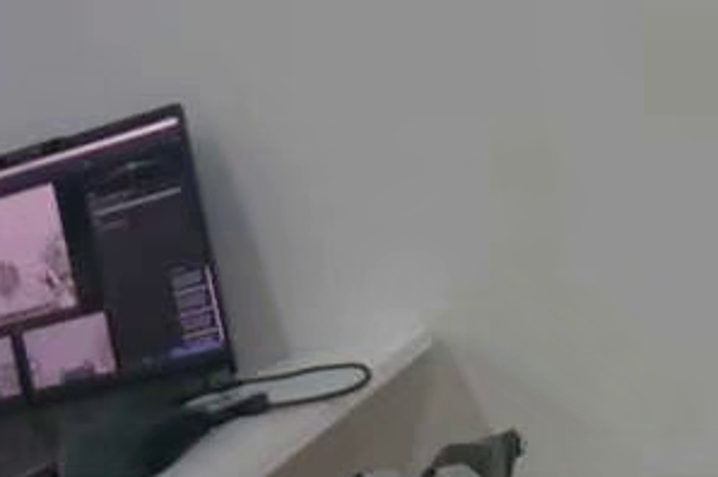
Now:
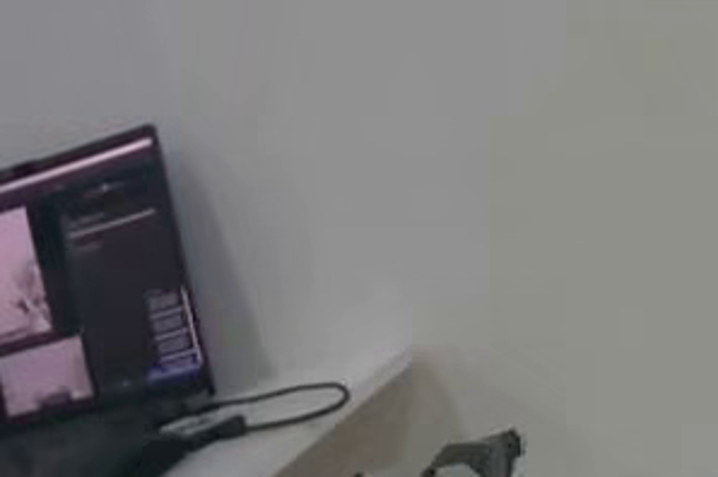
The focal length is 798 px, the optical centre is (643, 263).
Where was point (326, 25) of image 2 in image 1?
[352, 8]
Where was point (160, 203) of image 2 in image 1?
[185, 182]
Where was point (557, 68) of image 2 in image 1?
[581, 55]
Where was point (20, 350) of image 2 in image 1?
[46, 325]
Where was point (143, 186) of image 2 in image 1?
[169, 165]
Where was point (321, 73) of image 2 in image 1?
[346, 56]
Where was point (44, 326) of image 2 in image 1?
[69, 301]
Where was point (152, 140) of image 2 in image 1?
[179, 120]
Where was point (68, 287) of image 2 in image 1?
[94, 264]
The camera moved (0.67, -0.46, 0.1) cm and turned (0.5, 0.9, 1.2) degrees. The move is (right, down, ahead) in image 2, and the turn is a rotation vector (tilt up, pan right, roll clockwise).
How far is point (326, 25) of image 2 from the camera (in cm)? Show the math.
Match in image 1: (352, 8)
Lens distortion: small
Without the rotation = (352, 8) rotated by (-0.5, -0.9, -1.2) degrees = (333, 20)
Disparity in x = 333 - 326 = 7 px, too small to triangulate
Depth: about 69.3 cm
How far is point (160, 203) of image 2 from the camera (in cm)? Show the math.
Match in image 1: (185, 182)
Lens distortion: small
Without the rotation = (185, 182) rotated by (-0.5, -0.9, -1.2) degrees = (167, 198)
Disparity in x = 167 - 160 = 7 px, too small to triangulate
Depth: about 69.3 cm
